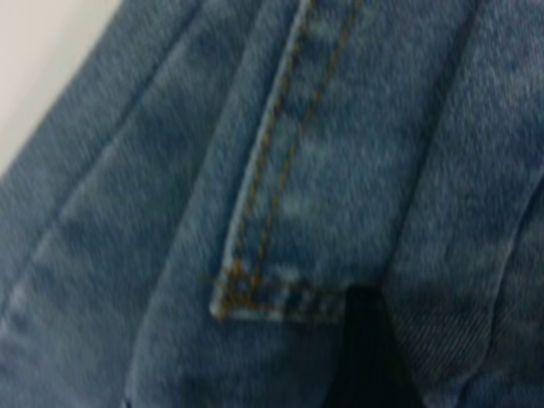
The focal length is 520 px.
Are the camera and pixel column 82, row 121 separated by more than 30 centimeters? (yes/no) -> No
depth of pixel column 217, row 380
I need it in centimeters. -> It's roughly 13.2 centimeters from the lens.
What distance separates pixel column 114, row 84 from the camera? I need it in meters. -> Roughly 0.136 meters.
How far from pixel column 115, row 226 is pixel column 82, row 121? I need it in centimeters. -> ~2.9 centimeters
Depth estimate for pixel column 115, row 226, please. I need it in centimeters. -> I'd say 13.6 centimeters.
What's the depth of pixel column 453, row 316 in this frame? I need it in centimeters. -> About 12.1 centimeters from the camera.
